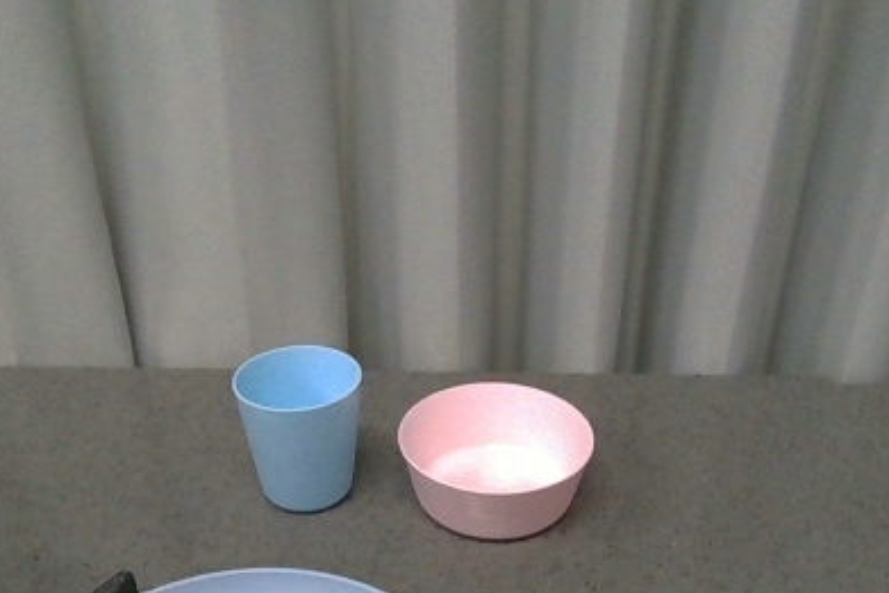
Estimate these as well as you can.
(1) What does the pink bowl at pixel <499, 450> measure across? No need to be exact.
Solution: 11 cm, roughly.
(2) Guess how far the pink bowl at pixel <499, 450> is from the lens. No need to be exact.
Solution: The camera is 61 cm from the pink bowl at pixel <499, 450>.
